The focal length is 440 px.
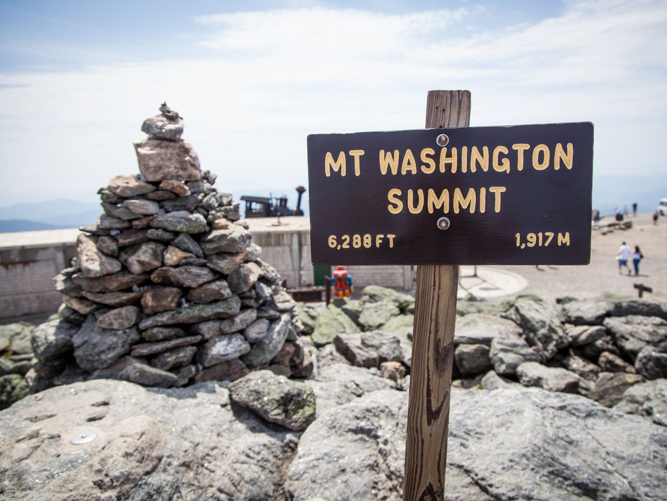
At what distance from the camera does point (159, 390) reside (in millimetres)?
5956

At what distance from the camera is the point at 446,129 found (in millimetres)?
2772

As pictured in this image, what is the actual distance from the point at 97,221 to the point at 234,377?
3322 millimetres

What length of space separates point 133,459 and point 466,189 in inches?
147

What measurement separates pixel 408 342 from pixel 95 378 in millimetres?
6194

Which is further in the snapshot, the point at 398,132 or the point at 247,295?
the point at 247,295

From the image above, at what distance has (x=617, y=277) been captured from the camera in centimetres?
2256

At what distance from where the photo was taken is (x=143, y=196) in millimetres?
7345

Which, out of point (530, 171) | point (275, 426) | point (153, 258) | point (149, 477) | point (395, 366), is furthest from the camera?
point (395, 366)

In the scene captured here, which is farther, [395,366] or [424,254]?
[395,366]

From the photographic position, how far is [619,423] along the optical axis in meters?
4.71

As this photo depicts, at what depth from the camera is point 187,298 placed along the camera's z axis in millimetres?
7267

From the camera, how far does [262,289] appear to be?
7844mm

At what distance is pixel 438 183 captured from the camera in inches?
110

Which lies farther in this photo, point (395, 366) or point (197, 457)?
point (395, 366)

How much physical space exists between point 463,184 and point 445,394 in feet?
4.90

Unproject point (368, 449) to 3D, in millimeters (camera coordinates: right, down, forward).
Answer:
(364, 2045, 4521)

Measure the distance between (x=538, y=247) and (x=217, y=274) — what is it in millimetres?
5762

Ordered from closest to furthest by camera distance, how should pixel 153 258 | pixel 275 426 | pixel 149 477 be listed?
pixel 149 477
pixel 275 426
pixel 153 258

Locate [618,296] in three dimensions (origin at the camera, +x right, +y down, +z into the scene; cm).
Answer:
(954, 153, 1439)

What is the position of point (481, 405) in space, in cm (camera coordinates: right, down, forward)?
(167, 175, 493)

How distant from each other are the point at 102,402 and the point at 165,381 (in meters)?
1.17

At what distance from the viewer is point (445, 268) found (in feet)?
9.79
